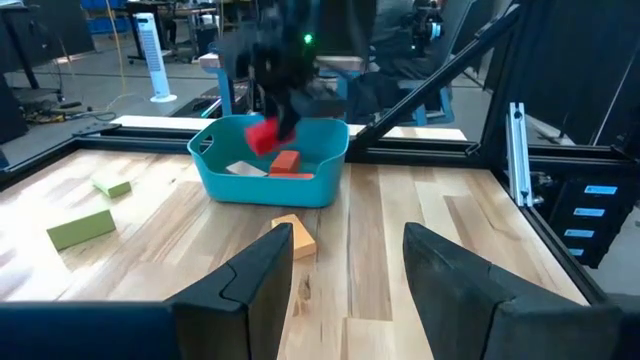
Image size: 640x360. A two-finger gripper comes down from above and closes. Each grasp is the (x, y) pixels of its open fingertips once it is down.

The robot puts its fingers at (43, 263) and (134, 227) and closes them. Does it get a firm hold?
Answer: No

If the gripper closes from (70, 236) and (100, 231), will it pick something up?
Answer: No

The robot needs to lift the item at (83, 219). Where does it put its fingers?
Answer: [[38, 252], [125, 216]]

